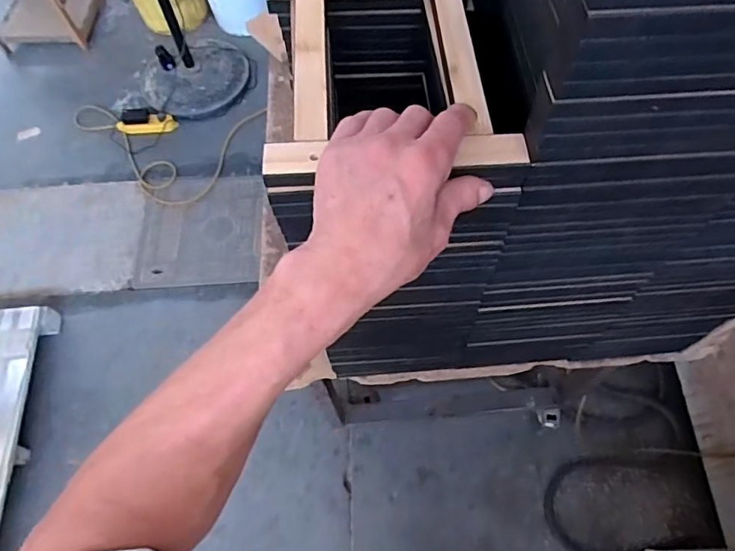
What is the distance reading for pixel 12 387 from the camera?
153.6cm

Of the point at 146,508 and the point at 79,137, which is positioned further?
the point at 79,137

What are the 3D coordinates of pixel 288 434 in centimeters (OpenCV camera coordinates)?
(-21.4, 43.4, 147.1)

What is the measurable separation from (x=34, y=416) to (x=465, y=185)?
1.621 metres

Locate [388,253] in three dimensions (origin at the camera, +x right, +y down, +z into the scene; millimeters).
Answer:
(12, -13, 294)

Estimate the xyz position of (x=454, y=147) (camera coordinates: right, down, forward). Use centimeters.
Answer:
(5.2, -7.6, 30.8)

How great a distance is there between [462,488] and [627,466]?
0.461m

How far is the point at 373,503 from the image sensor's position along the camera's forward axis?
4.588ft

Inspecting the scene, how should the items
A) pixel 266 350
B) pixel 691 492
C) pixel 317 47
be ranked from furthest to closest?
1. pixel 691 492
2. pixel 317 47
3. pixel 266 350

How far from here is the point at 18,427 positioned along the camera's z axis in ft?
4.923

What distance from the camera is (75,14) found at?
91.52 inches

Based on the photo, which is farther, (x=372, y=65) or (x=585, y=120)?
(x=372, y=65)

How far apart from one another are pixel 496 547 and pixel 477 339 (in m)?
0.930

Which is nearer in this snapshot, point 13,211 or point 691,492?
point 691,492

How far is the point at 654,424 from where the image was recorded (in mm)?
1478

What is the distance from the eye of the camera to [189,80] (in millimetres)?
2138

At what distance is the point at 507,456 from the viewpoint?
1.414 m

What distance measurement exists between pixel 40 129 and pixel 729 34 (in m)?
2.474

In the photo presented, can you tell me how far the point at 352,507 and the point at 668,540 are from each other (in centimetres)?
83.0

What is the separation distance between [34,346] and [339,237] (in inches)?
64.27

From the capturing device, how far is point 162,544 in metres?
0.302

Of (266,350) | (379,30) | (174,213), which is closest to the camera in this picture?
(266,350)

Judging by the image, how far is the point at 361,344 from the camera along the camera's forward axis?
27.12 inches
